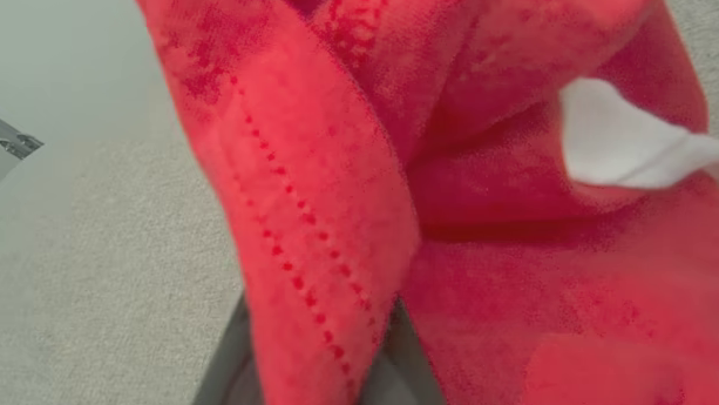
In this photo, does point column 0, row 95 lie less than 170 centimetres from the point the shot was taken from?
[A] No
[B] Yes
B
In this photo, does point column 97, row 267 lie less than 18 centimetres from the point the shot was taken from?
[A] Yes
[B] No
B
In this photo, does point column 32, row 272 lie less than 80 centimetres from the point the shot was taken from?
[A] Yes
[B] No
A
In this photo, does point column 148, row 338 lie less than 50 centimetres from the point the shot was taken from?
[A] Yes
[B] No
A
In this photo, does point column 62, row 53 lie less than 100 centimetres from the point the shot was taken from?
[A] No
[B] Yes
B
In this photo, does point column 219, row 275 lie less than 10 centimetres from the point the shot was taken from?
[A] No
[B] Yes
A
